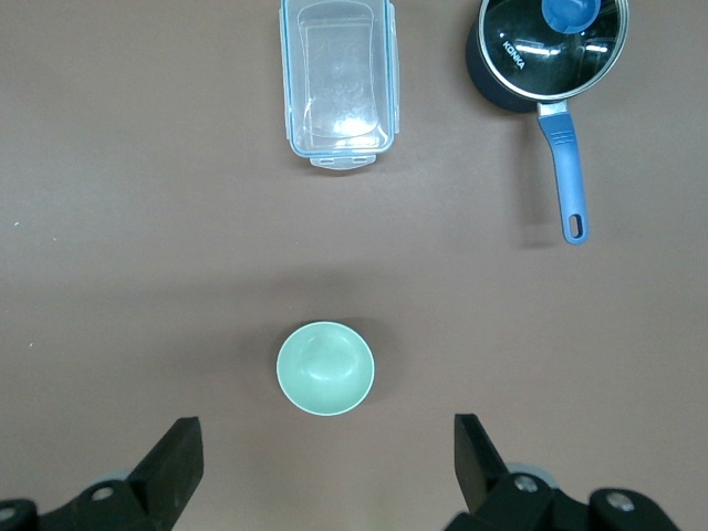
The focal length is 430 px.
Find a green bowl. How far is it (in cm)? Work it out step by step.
Pixel: (326, 368)
Edge pixels: (277, 368), (374, 368)
Size in the image = 374 - 277 = 97 px
Physical size ≈ 13.5 cm
Depth = focal length × physical size / size in the image = 430 × 13.5 / 97 = 59.8 cm
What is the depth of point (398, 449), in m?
0.649
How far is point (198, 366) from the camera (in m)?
0.643
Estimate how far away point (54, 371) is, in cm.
65.1
